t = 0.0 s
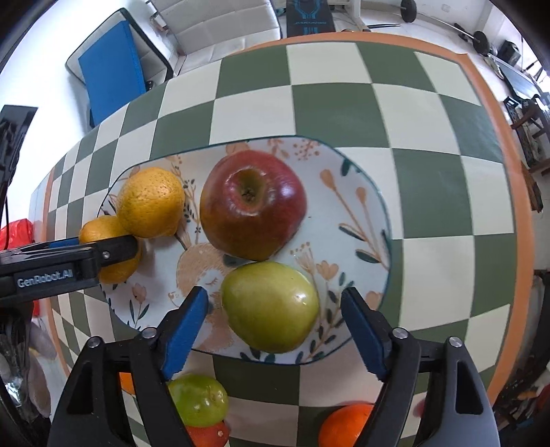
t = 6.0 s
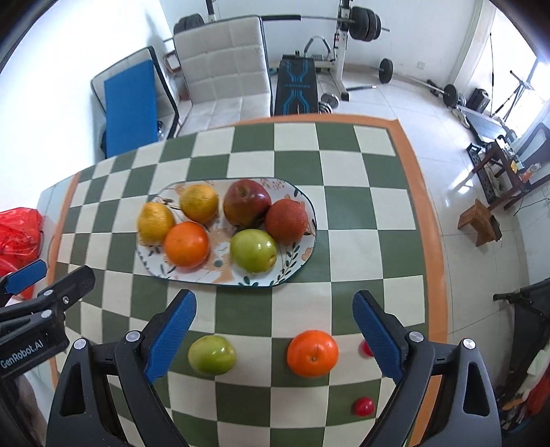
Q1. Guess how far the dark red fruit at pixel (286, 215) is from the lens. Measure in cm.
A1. The dark red fruit at pixel (286, 215) has a depth from the camera of 25.0 cm.

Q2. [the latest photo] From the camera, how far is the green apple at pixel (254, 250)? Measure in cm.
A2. By my estimate, the green apple at pixel (254, 250) is 24.0 cm from the camera.

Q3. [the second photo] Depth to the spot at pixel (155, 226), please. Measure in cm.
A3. From where the picture was taken, the spot at pixel (155, 226) is about 25.7 cm away.

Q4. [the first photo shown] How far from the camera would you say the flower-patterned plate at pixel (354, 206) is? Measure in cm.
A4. The flower-patterned plate at pixel (354, 206) sits 13.2 cm from the camera.

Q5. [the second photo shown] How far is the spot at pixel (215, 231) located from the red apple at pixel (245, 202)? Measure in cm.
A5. From the spot at pixel (215, 231) to the red apple at pixel (245, 202) it is 8.1 cm.

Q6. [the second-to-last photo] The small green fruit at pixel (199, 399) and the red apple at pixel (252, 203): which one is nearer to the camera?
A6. For the small green fruit at pixel (199, 399) versus the red apple at pixel (252, 203), closer to the camera is the red apple.

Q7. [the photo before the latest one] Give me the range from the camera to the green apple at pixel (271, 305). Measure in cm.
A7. The green apple at pixel (271, 305) sits 10.3 cm from the camera.

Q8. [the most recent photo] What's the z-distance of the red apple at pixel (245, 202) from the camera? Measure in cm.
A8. Along the camera's viewing axis, the red apple at pixel (245, 202) is 25.5 cm out.

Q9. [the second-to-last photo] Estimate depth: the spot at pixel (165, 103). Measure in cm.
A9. The estimated depth of the spot at pixel (165, 103) from the camera is 20.0 cm.

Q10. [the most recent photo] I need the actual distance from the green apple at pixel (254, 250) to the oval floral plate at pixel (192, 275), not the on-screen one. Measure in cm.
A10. The green apple at pixel (254, 250) and the oval floral plate at pixel (192, 275) sit about 10.2 cm from each other.

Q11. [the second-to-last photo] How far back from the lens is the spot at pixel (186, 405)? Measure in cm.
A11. The range from the camera to the spot at pixel (186, 405) is 11.8 cm.

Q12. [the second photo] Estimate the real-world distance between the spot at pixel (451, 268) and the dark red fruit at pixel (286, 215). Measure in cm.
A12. The direct distance between the spot at pixel (451, 268) and the dark red fruit at pixel (286, 215) works out to 126.2 cm.

